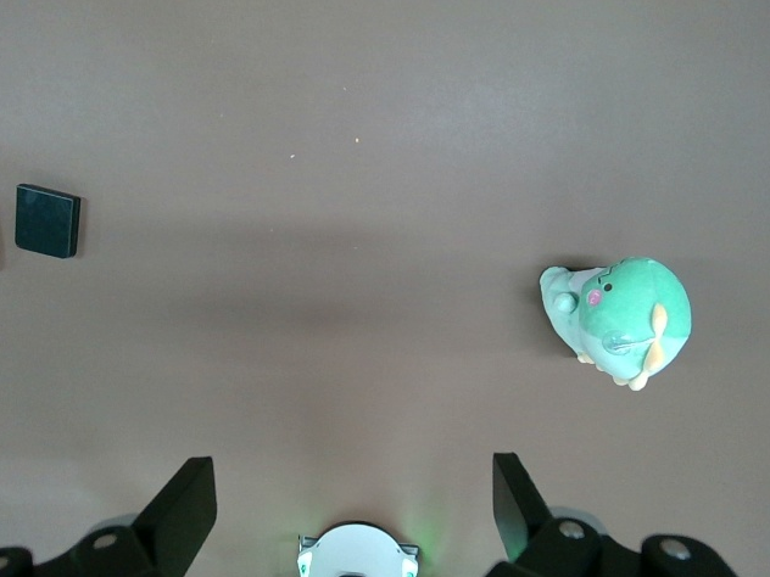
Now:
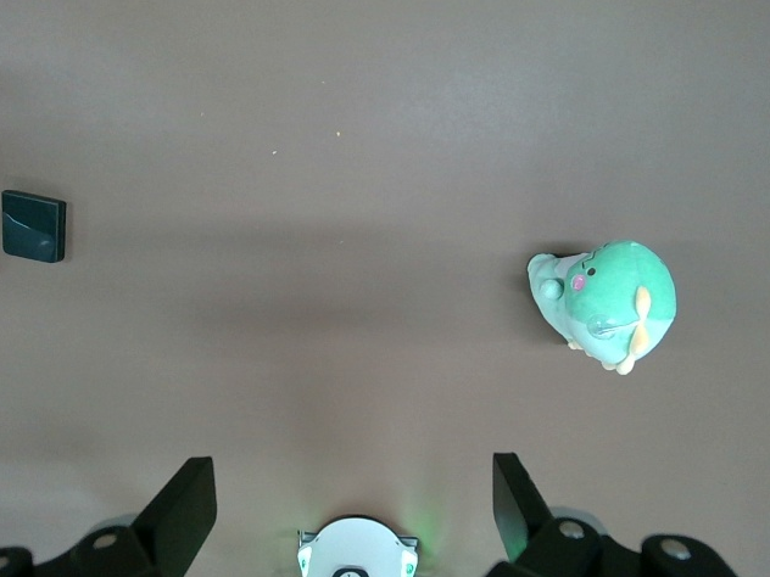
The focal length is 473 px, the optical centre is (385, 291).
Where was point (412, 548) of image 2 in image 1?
[413, 556]
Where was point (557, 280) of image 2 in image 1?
[571, 294]
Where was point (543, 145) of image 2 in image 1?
[561, 159]
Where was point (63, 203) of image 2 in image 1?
[78, 199]
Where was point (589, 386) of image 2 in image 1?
[595, 400]
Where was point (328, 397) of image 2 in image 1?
[335, 402]
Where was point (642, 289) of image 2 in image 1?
[659, 306]
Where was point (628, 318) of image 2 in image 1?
[643, 335]
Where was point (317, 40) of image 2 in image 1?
[340, 47]
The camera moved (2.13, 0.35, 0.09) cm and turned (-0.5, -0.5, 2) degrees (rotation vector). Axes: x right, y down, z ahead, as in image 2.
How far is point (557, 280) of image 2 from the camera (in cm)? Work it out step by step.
In image 1: (571, 294)
Lens distortion: small
Corrected for the turn = (571, 294) rotated by (0.5, 0.5, -2) degrees = (576, 283)
Shift in x = 576 - 557 = 19 px
Pixels from centre = 576 - 385 = 191 px
Depth = (focal length * move right - pixels from centre * move ahead) / shift = (473 * 2.13 - 191 * 0.09) / 19 = (1007.49 - 17.19) / 19 = 990.3 / 19 = 52.1 cm
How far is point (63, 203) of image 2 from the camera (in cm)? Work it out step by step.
In image 1: (78, 199)
Lens distortion: small
Corrected for the turn = (78, 199) rotated by (0.5, 0.5, -2) degrees = (80, 206)
Shift in x = 80 - 63 = 17 px
Pixels from centre = 80 - 385 = -305 px
Depth = (focal length * move right - pixels from centre * move ahead) / shift = (473 * 2.13 - (-305) * 0.09) / 17 = (1007.49 - (-27.45)) / 17 = 1034.94 / 17 = 60.9 cm
